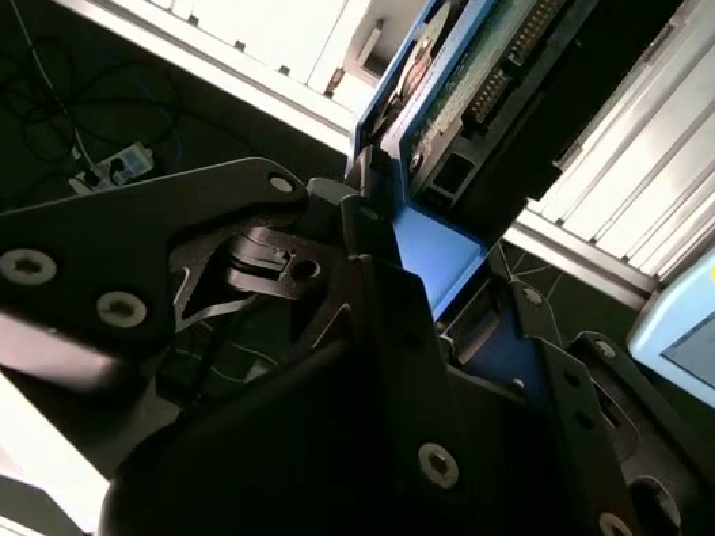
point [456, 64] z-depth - 142 millimeters
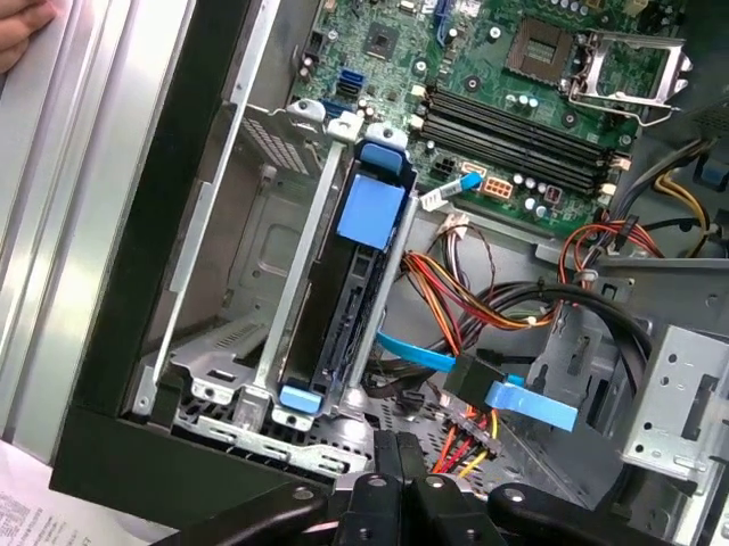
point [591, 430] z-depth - 266 millimeters
